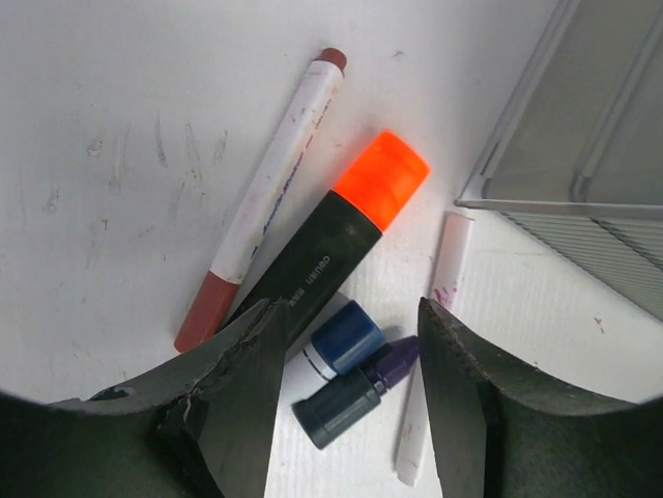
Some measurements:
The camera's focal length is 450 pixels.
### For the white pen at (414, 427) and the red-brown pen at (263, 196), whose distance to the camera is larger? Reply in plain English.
Checking the white pen at (414, 427) against the red-brown pen at (263, 196), the farther from the camera turns out to be the white pen.

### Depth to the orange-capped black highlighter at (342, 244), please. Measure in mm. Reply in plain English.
The distance from the camera to the orange-capped black highlighter at (342, 244) is 166 millimetres.

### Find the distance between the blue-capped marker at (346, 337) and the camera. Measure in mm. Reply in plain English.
From the viewpoint of this photo, the blue-capped marker at (346, 337) is 169 millimetres away.

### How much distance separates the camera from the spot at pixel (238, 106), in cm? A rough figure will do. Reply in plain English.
The camera is separated from the spot at pixel (238, 106) by 16 centimetres.

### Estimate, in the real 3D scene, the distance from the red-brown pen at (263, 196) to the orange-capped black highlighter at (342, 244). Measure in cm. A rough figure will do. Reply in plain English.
The distance of the red-brown pen at (263, 196) from the orange-capped black highlighter at (342, 244) is about 3 centimetres.

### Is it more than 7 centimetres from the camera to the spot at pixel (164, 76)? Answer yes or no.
yes

